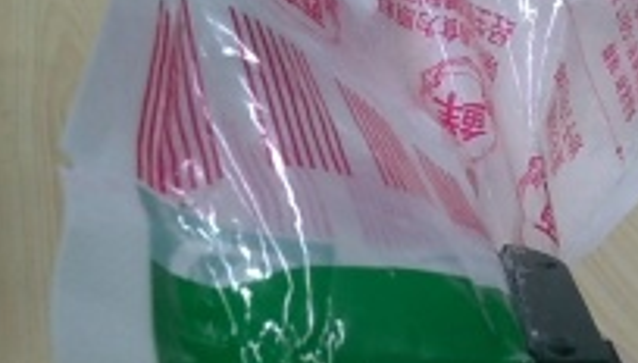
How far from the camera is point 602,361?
0.078 metres

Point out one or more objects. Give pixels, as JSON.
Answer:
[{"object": "green band", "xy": [339, 333]}]

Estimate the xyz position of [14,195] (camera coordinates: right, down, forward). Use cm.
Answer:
(-12.8, 0.7, 31.8)

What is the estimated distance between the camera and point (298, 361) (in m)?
0.070

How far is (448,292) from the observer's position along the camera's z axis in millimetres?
80

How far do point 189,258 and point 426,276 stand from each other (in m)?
0.027

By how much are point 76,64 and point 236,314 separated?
0.346m

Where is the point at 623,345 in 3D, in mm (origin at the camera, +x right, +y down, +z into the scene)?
(128, 69, 266)

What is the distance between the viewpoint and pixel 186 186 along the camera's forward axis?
0.265ft

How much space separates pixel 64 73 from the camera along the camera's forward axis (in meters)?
0.384

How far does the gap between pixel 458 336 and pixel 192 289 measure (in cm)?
3.0

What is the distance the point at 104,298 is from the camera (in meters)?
0.073

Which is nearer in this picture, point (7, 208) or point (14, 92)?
point (7, 208)

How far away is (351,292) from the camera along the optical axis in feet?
0.248

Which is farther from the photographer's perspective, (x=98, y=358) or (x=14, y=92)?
(x=14, y=92)

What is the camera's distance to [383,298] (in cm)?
7.6
